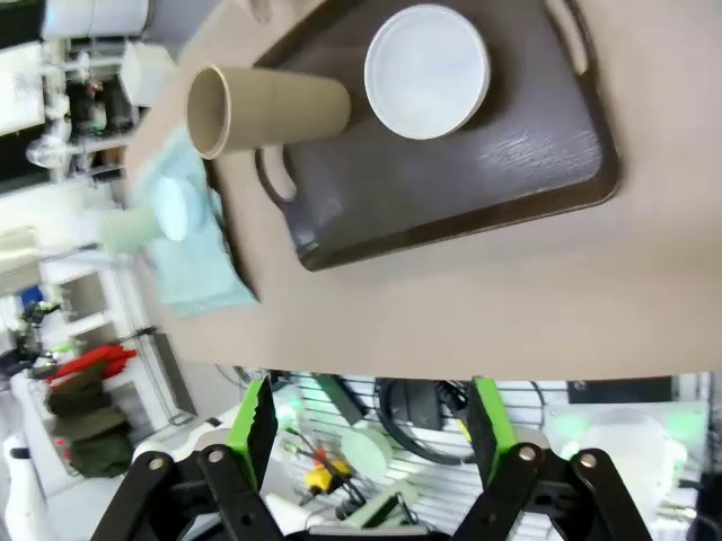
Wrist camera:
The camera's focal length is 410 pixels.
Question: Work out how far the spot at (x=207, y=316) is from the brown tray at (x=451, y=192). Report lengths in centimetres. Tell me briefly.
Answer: Around 62.5 cm, point to point.

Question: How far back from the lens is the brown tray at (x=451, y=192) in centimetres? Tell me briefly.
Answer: Somewhere near 37.9 cm.

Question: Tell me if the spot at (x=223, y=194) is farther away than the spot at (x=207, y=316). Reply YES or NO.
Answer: NO

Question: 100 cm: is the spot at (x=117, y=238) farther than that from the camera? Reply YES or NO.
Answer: NO

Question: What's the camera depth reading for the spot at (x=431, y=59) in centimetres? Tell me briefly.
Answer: I'd estimate 33.6 cm.

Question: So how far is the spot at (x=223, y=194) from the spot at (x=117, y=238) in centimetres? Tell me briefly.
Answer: Approximately 23.7 cm.

